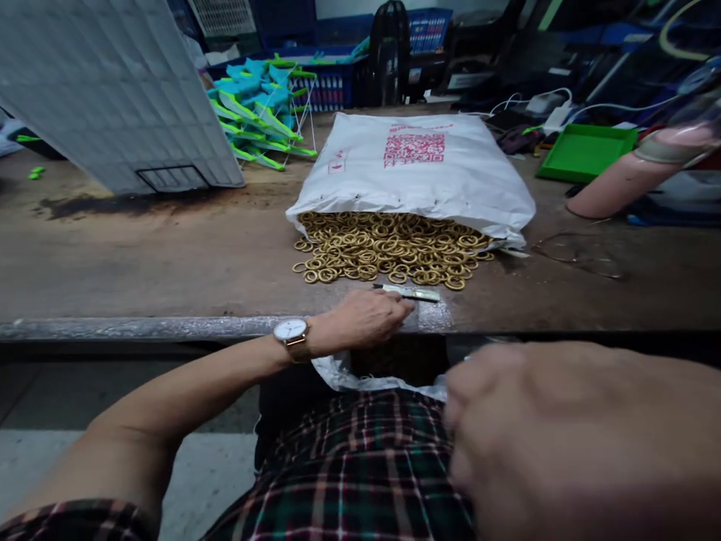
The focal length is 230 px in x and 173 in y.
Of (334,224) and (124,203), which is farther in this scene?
(124,203)

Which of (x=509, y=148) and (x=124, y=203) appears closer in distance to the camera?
(x=124, y=203)

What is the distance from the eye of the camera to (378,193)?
0.408m

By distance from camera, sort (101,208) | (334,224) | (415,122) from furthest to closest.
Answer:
(415,122)
(101,208)
(334,224)

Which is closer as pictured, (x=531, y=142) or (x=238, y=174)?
(x=238, y=174)

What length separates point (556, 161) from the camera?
0.623 meters

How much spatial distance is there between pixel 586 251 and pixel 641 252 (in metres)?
0.097

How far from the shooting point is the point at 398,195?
40.6 cm

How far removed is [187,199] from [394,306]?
66.5 cm

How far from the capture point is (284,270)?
0.421m

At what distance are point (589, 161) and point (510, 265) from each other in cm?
49.5

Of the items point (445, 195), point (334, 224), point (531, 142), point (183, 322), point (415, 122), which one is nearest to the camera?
point (183, 322)

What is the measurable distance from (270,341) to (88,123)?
2.267 ft

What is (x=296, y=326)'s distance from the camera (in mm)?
221

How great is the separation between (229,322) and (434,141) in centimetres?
70.0

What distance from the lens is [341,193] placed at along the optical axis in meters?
0.401

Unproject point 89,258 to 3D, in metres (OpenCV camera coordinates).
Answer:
(-0.581, -0.036, 0.430)

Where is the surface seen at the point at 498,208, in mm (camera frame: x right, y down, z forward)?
(242, -147, 452)

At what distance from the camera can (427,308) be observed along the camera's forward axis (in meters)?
0.385

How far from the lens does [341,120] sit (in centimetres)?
82.3

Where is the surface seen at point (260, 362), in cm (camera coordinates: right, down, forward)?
(-9.0, 10.8, 19.9)

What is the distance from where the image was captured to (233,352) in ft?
0.663

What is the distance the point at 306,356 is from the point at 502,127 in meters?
1.032
